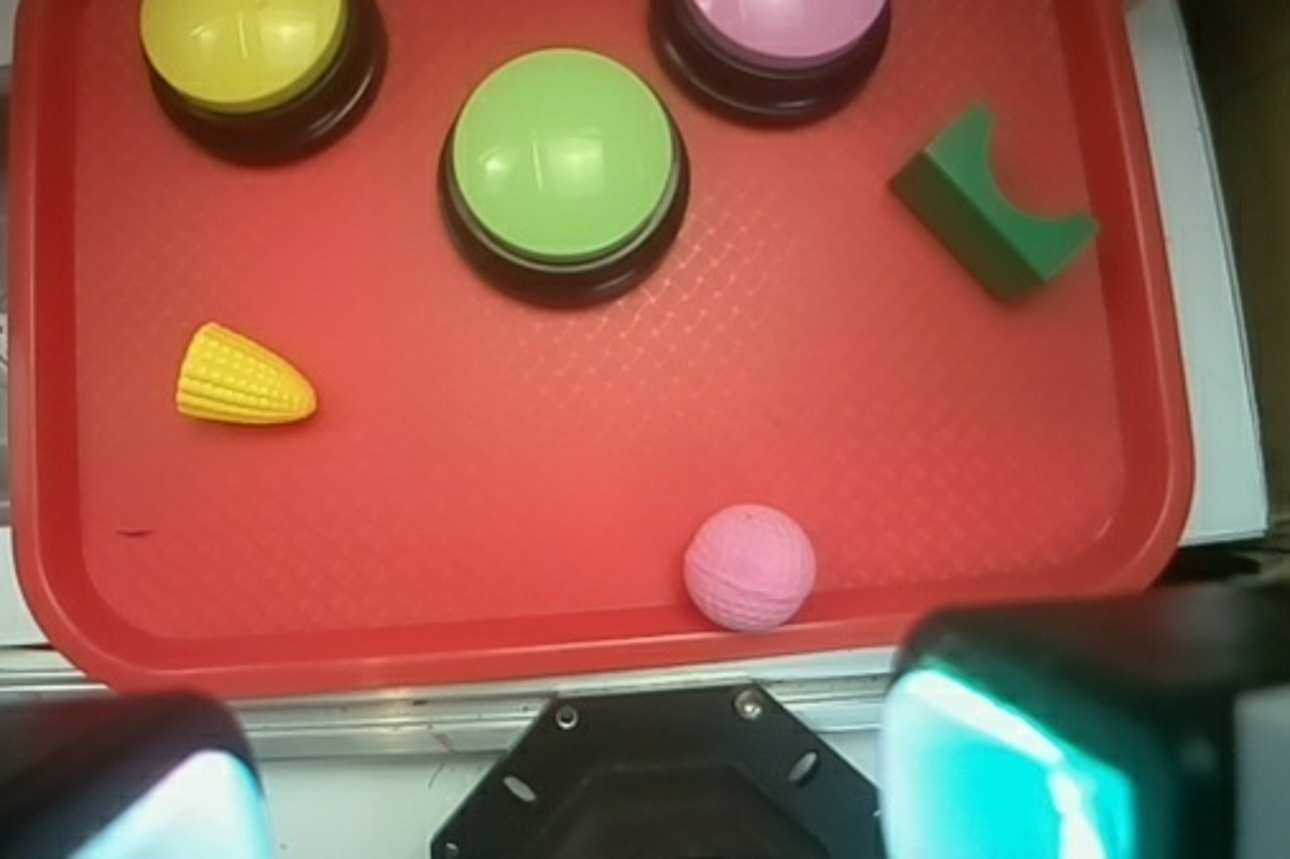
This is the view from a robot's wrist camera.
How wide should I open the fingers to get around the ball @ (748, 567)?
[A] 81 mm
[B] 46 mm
[B] 46 mm
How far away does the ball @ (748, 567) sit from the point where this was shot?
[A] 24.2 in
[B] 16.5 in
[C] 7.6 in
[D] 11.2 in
[D] 11.2 in
